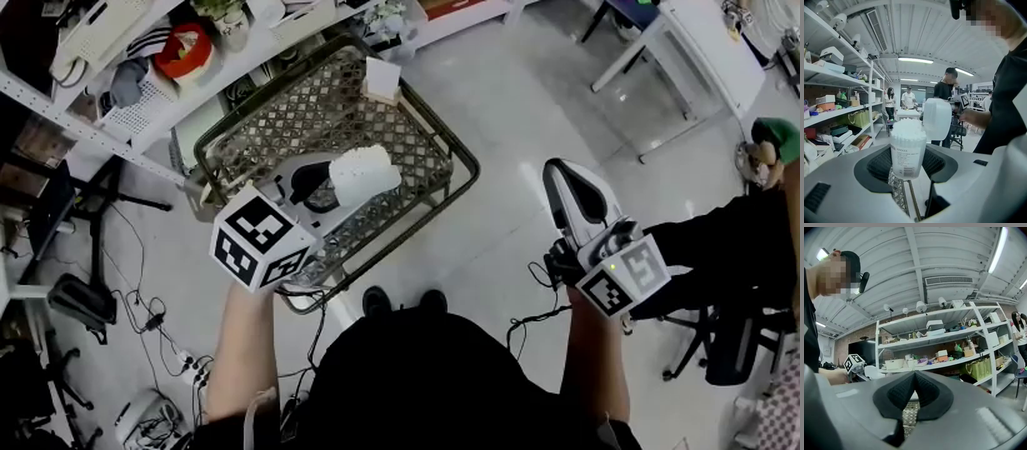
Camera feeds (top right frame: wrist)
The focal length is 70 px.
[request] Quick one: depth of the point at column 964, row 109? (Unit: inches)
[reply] ~10.6 inches
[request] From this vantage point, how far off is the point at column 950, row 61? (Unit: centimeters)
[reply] ~225.7 centimeters
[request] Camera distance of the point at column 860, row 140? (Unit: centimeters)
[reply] ~100.5 centimeters
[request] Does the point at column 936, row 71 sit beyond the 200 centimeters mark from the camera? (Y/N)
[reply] Y
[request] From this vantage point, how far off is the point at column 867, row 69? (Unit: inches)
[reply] ~43.3 inches
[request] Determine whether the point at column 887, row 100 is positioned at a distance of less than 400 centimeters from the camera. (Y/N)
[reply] Y
